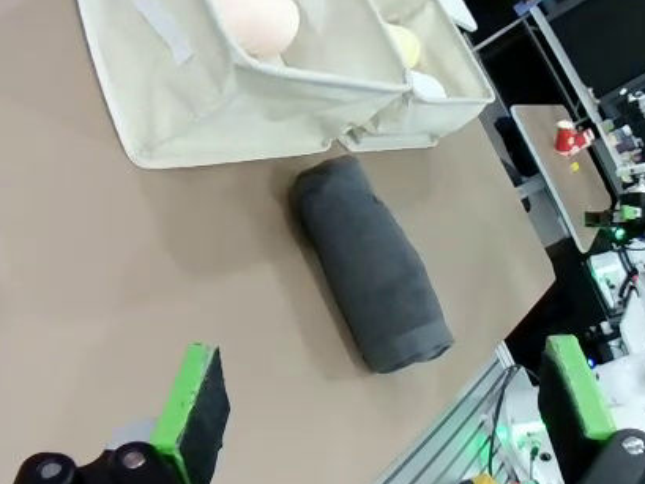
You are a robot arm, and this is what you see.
Does the dark grey towel at column 374, row 270 measure less than 0.04 m from side to side?
[A] Yes
[B] No
B
Give me the depth of the dark grey towel at column 374, row 270.
[A] 0.51 m
[B] 0.94 m
A
What would the dark grey towel at column 374, row 270 measure tip to tip?
[A] 0.13 m
[B] 0.20 m
[C] 0.09 m
B
